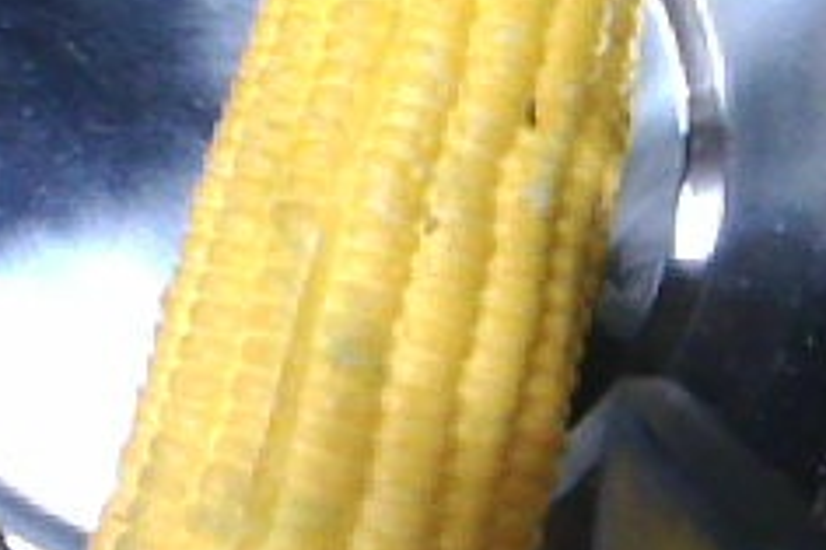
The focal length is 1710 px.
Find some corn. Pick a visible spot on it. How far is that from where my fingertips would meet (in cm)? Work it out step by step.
Where the fingertips would meet: pixel (237, 513), depth ≈ 11.7 cm
Corn: pixel (320, 537), depth ≈ 18.1 cm
Ahead = object depth - fingertip depth = 18.1 - 11.7 = 6.4 cm
Right of the fingertips ≈ 0.9 cm
Down from the fingertips ≈ 2.0 cm
Distance = √(ahead² + right² + down²) = √(6.4² + 0.9² + 2.0²) = 6.8 cm
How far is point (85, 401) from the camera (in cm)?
24.5
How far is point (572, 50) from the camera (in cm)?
20.1
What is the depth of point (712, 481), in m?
0.099
